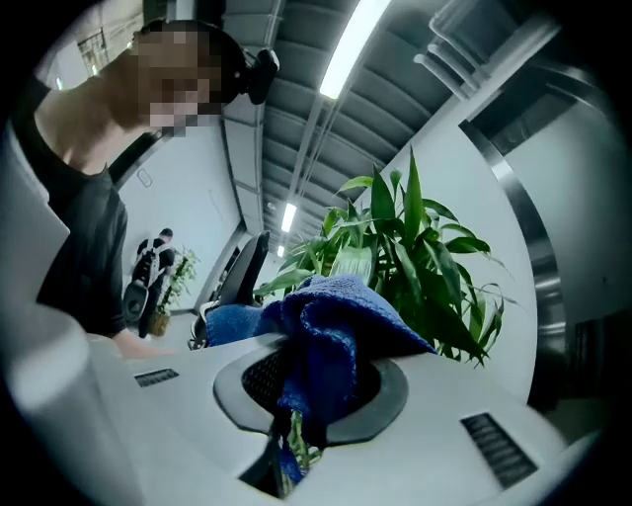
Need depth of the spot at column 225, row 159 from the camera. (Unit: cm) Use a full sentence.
Seen from the camera, the spot at column 225, row 159 lies at a depth of 265.3 cm.

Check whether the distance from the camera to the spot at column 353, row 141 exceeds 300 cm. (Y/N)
N

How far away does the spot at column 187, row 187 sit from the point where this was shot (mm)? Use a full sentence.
The distance between the lens and the spot at column 187, row 187 is 2039 mm.

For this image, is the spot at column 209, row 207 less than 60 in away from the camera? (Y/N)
N

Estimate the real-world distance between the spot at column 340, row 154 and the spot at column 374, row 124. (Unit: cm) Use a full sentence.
A string stretched from the spot at column 340, row 154 to the spot at column 374, row 124 would measure 66.9 cm.

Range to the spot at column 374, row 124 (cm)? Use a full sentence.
The distance between the lens and the spot at column 374, row 124 is 140.6 cm.

